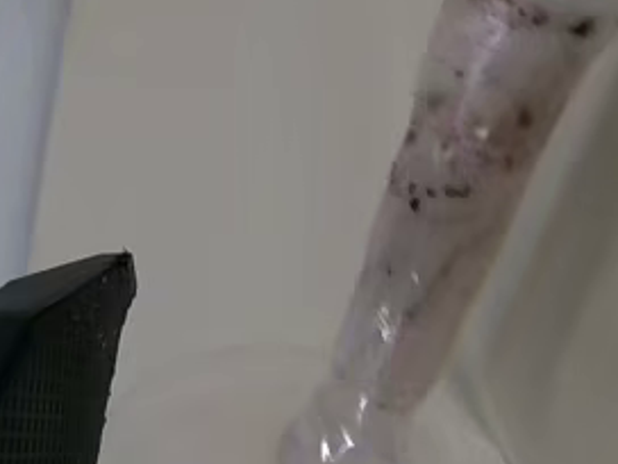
The z-distance from the camera to the thin stem at (460,176) is 9.6 cm.
The z-distance from the camera to the spot at (44,303) is 7.9 cm.
The z-distance from the camera to the spot at (23,133) is 52.0 cm.
The z-distance from the camera to the spot at (119,328) is 10.1 cm.
The z-distance from the camera to the spot at (612,280) is 11.8 cm.
The z-distance from the camera to the spot at (514,144) is 9.4 cm.
The camera is separated from the spot at (53,346) by 7.8 cm.
